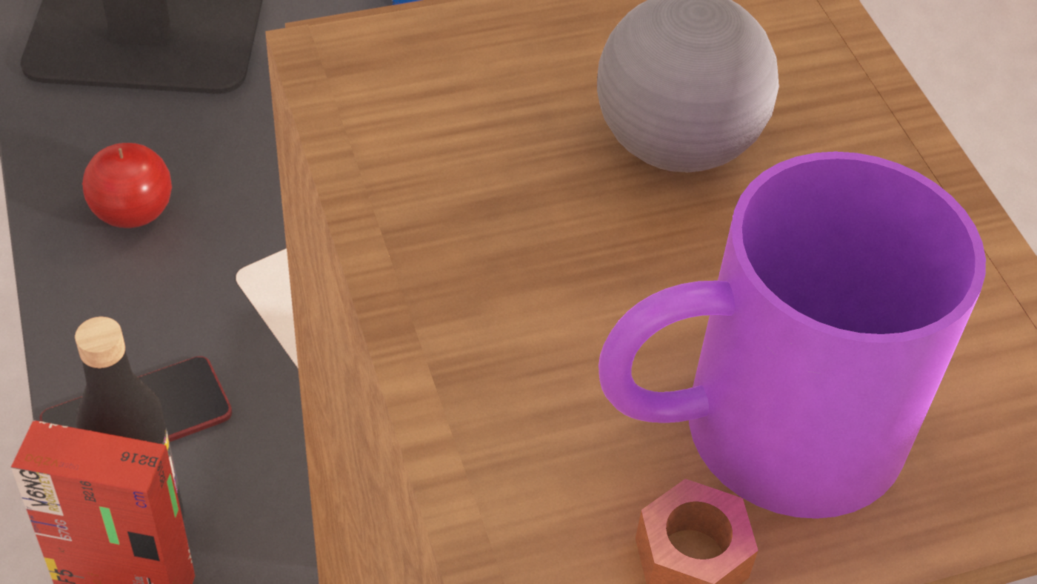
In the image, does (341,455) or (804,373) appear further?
(341,455)

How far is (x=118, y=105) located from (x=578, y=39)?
0.96 meters

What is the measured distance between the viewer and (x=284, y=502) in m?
1.22

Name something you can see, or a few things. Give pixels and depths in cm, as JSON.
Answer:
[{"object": "mug", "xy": [798, 375], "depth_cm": 44.0}, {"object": "nut", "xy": [701, 517], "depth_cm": 48.0}]

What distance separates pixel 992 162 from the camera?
8.741ft

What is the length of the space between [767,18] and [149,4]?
3.208ft

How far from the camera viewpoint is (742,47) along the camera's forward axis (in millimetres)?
542

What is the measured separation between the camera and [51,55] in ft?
4.98

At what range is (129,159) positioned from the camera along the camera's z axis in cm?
135.0

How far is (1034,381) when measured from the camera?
0.53 metres

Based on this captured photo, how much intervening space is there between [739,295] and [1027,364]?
0.490ft

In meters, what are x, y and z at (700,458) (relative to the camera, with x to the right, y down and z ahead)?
(0.059, 0.054, 0.504)

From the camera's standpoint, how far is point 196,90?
150.4cm

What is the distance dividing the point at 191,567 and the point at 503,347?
0.70 metres

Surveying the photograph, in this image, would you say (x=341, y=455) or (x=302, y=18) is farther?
(x=302, y=18)

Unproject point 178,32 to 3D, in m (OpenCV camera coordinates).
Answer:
(-0.342, -0.261, 1.549)

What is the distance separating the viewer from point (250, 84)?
4.990 ft

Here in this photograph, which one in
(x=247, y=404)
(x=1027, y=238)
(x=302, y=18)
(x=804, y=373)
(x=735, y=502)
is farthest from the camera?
(x=1027, y=238)
